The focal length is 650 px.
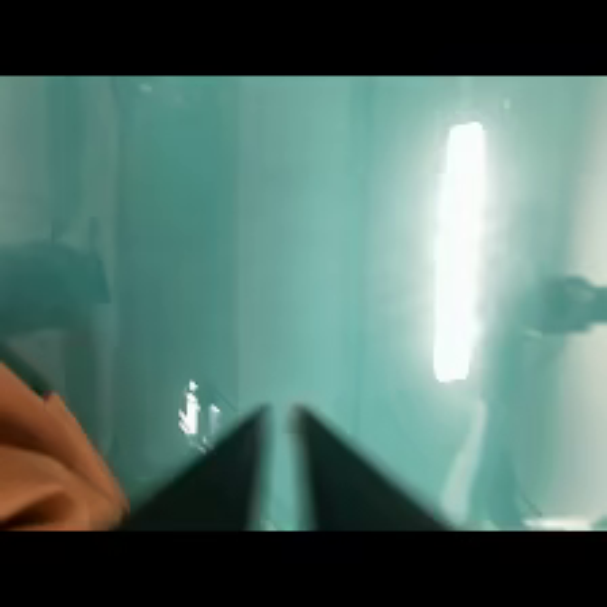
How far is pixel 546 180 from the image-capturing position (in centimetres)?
34.5

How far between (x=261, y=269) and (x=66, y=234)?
88mm

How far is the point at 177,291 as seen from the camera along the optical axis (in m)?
0.286

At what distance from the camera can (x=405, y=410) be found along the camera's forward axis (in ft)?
1.149

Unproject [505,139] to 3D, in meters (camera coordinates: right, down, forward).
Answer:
(0.114, -0.090, 0.335)

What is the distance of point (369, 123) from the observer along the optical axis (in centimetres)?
31.1

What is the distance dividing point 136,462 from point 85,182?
0.125m

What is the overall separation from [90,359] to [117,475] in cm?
5.6

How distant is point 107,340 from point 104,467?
5.5 cm

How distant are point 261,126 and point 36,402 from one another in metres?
0.151

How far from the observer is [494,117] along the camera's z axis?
0.331m

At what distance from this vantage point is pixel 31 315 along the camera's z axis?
26.1 cm

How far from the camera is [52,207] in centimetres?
25.7

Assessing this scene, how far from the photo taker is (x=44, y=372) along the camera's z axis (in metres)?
0.267

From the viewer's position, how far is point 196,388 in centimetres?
29.9

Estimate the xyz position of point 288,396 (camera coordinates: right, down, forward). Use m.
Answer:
(0.003, 0.041, 0.323)

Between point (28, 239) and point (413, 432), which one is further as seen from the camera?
point (413, 432)

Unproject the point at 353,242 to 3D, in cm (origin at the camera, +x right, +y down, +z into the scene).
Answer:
(3.5, -3.5, 32.1)

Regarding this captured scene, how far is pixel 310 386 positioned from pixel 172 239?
0.103 m
